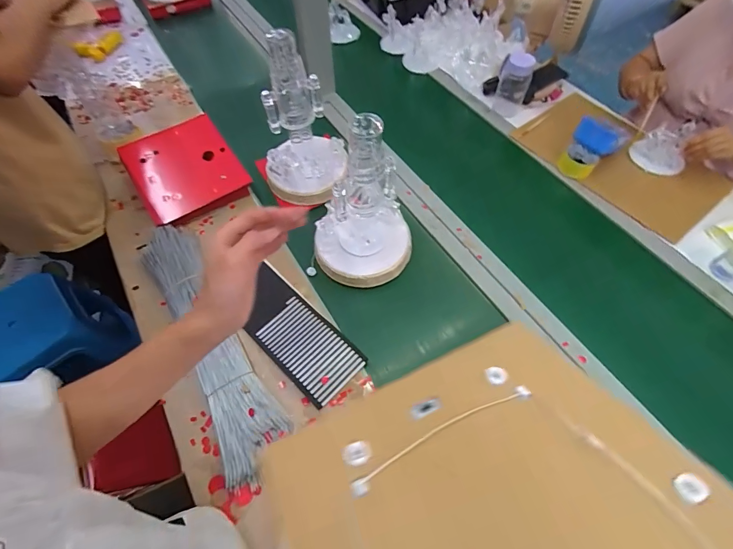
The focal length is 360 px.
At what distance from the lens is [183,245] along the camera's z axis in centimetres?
80.2

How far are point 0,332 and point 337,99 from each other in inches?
49.93

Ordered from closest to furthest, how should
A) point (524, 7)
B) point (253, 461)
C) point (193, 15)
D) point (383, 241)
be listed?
1. point (253, 461)
2. point (383, 241)
3. point (524, 7)
4. point (193, 15)

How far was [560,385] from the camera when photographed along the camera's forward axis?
229mm

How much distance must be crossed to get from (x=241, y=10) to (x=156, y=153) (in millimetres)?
1023

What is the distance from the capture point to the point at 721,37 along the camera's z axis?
3.130 ft

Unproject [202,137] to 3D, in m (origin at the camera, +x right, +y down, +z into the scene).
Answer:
(-0.401, -0.335, 0.882)

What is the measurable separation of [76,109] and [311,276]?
95.2 cm

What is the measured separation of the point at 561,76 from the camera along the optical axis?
1063 millimetres

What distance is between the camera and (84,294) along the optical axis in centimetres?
121.0

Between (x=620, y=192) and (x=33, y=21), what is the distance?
4.682 feet

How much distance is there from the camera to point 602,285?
0.952m

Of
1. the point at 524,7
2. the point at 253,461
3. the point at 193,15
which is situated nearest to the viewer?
the point at 253,461

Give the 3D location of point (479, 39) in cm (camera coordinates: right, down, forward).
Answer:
(37.9, -78.9, 120.9)

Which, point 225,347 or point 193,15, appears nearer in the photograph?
point 225,347

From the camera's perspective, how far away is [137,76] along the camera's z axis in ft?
3.910

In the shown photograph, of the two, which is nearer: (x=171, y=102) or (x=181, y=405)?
(x=181, y=405)

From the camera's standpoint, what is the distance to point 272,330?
71.3 centimetres

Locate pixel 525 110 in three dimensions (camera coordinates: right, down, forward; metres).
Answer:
(0.461, -0.477, 1.046)

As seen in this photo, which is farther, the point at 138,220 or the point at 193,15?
the point at 193,15

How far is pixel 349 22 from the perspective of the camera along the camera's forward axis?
4.054 feet

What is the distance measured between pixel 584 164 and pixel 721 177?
41.6cm

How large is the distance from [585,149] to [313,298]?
77.4cm
